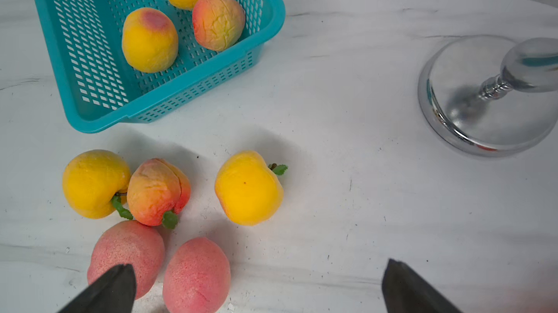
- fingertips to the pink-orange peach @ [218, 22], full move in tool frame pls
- left: 5.1 centimetres; up: 5.7 centimetres; forward: 29.4 centimetres
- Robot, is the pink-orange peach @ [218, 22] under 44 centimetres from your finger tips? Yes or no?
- yes
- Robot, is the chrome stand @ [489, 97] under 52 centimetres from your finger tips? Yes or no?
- yes
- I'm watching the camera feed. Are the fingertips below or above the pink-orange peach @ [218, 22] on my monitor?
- below
